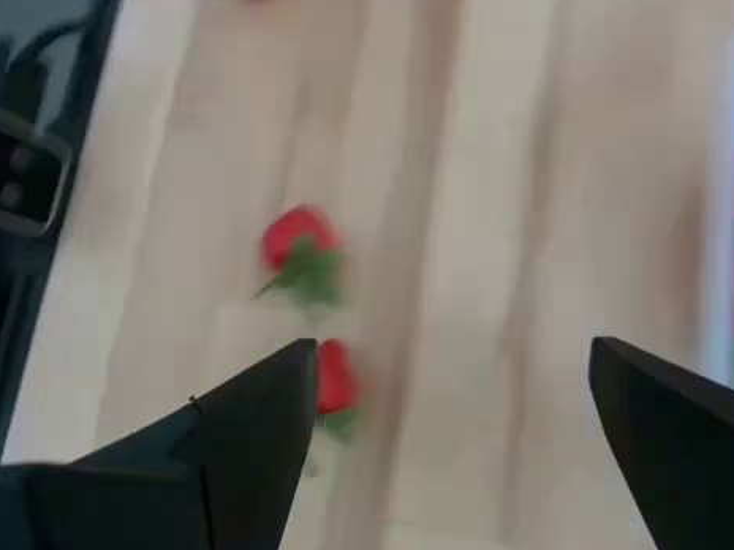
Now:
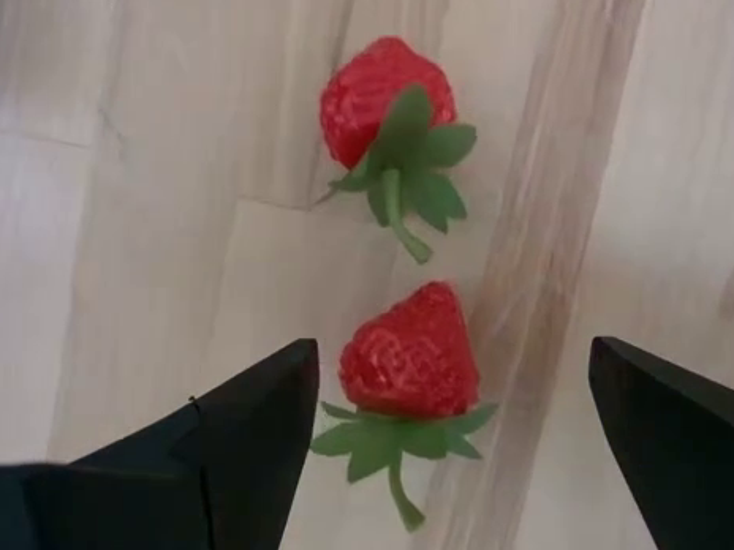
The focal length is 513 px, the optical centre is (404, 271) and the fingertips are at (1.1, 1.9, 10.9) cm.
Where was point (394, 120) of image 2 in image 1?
[298, 247]
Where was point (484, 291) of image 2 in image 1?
[361, 341]
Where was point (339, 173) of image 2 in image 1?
[269, 278]
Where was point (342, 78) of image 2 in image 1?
[275, 225]
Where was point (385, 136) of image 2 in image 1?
[295, 255]
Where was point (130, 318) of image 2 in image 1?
[145, 380]
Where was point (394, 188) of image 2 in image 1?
[302, 284]
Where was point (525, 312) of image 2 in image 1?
[386, 353]
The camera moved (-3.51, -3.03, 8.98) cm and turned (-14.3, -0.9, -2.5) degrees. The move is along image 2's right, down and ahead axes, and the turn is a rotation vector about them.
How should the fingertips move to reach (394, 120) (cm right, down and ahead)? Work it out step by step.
Same point in image 1: (298, 247)
Lens distortion: small
Without the rotation = (298, 247) rotated by (14.3, 0.9, 2.5) degrees = (306, 110)
Disparity in x = 306 - 394 = -88 px
Pixels from centre = 306 - 404 = -98 px
Depth = (focal length · move right - pixels from centre · move ahead) / disparity = (513 · (-3.51) - (-98) · 8.98) / (-88) = (-1800.63 - (-880.04)) / (-88) = -920.59 / (-88) = 10.5 cm
Right of the camera = (x - centre x) · depth / focal length = (394 - 404) · 10.5 / 513 = -0.2 cm
Down from the camera = (y - centre y) · depth / focal length = (120 - 271) · 10.5 / 513 = -3.1 cm
Offset = (right, down, depth) - fingertips = (-0.2, -3.1, 10.5) - (1.1, 1.9, 10.9) = (-1.3, -5.0, -0.4) cm
Between the fingers? no
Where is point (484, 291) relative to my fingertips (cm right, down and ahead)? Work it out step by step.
Same point in image 1: (361, 341)
Lens distortion: small
Without the rotation = (361, 341) rotated by (14.3, 0.9, 2.5) degrees = (369, 211)
Disparity in x = 369 - 484 = -115 px
Pixels from centre = 369 - 404 = -35 px
Depth = (focal length · move right - pixels from centre · move ahead) / disparity = (513 · (-3.51) - (-35) · 8.98) / (-115) = (-1800.63 - (-314.3)) / (-115) = -1486.33 / (-115) = 12.9 cm
Right of the camera = (x - centre x) · depth / focal length = (484 - 404) · 12.9 / 513 = 2.0 cm
Down from the camera = (y - centre y) · depth / focal length = (291 - 271) · 12.9 / 513 = 0.5 cm
Offset = (right, down, depth) - fingertips = (2.0, 0.5, 12.9) - (1.1, 1.9, 10.9) = (0.9, -1.4, 2.0) cm
Between the fingers? no
